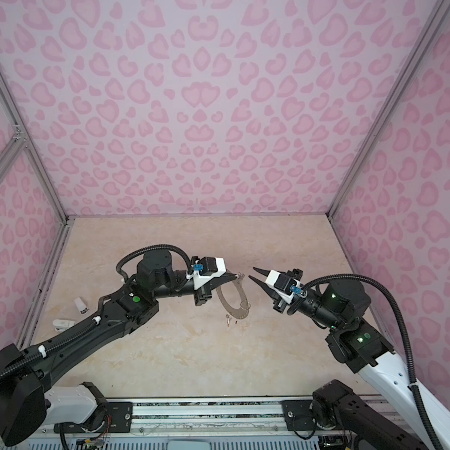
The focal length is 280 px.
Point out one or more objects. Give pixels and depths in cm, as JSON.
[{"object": "aluminium front base rail", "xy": [236, 417], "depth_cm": 76.3}]
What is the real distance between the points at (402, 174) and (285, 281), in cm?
67.2
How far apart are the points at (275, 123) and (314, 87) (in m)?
0.148
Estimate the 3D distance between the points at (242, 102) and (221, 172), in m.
0.271
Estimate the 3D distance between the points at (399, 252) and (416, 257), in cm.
5.8
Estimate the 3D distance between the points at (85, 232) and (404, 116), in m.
1.197
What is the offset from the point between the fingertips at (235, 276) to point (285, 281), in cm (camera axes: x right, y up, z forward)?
7.0, 0.8, -12.6
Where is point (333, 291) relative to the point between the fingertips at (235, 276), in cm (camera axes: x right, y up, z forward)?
15.6, -0.9, -13.7
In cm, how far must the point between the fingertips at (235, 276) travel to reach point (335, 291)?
21.0
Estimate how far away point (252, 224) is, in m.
1.211
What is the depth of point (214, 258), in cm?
55.6
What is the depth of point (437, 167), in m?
0.768
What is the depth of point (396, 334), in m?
0.927
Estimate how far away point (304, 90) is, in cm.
88.0
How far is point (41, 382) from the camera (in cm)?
40.6
